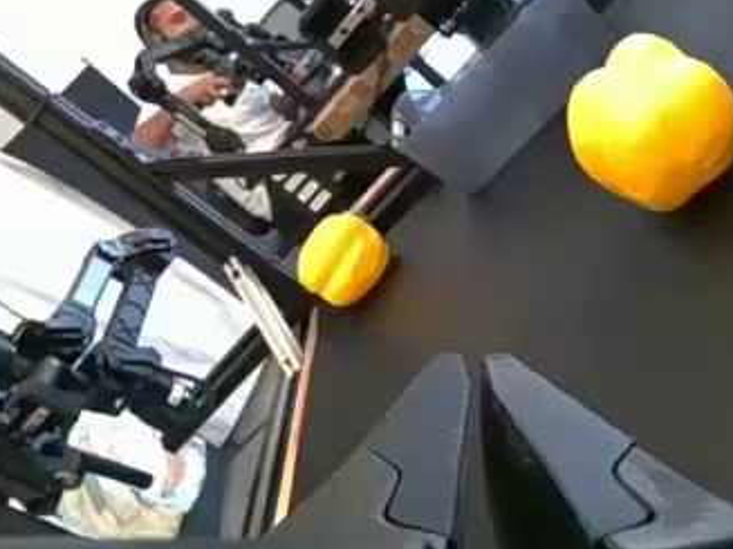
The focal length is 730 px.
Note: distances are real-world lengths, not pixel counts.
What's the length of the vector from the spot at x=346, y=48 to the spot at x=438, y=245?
Close to 17.6cm.
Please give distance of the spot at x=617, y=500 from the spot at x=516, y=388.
Roughly 2.9cm.
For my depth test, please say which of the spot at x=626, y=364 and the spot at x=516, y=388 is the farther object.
the spot at x=626, y=364
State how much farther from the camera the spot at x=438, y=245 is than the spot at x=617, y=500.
Just about 55.1cm.
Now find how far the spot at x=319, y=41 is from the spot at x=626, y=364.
I get 35.7cm.
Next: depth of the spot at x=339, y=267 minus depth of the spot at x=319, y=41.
The spot at x=339, y=267 sits 13.4cm further back.
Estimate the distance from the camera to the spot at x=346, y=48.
56.6cm from the camera.
